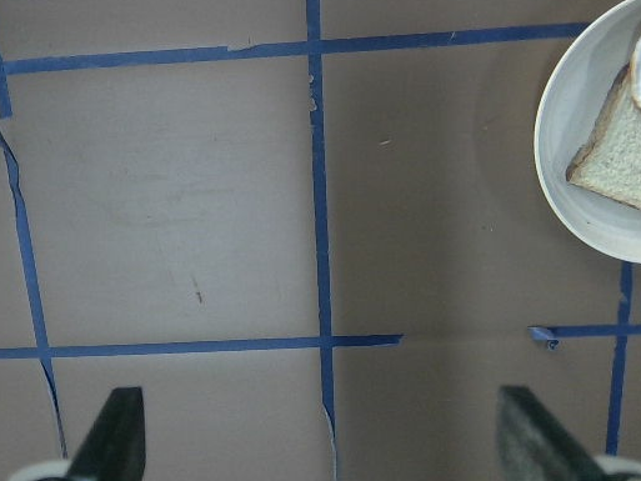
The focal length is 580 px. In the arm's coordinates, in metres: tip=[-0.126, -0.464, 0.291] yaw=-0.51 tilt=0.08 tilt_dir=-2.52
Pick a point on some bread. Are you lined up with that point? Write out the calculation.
Bread: at (621, 165)
Where the gripper would land: (302, 193)
Offset right in the image ≈ 0.231 m
Offset up in the image ≈ 0.024 m
Image right, in the arm's axes = (cos(yaw), sin(yaw)) = (cos(-0.51), sin(-0.51)) = (0.873, -0.488)
Image up, in the arm's axes = (-sin(yaw), cos(yaw)) = (0.488, 0.873)
Move = offset right · image right + offset up · image up = 0.231 · (0.873, -0.488) + 0.024 · (0.488, 0.873) = (0.213, -0.092) m
New position = tip + move = (-0.126, -0.464) + (0.213, -0.092) = (0.087, -0.556) m
Distance to move = √(0.213² + (-0.092)²) = 0.232 m
Lined up (within 0.02 m)? 0.232 ≥ 0.02, so no
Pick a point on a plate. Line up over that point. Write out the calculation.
Plate: at (621, 231)
Where the gripper would land: (302, 193)
Offset right in the image ≈ 0.244 m
Offset up in the image ≈ -0.030 m
Image right, in the arm's axes = (cos(yaw), sin(yaw)) = (cos(-0.51), sin(-0.51)) = (0.873, -0.488)
Image up, in the arm's axes = (-sin(yaw), cos(yaw)) = (0.488, 0.873)
Move = offset right · image right + offset up · image up = 0.244 · (0.873, -0.488) + (-0.030) · (0.488, 0.873) = (0.198, -0.145) m
New position = tip + move = (-0.126, -0.464) + (0.198, -0.145) = (0.072, -0.609) m
Distance to move = √(0.198² + (-0.145)²) = 0.245 m
Lined up before moving (within 0.02 m)? 0.245 ≥ 0.02, so no
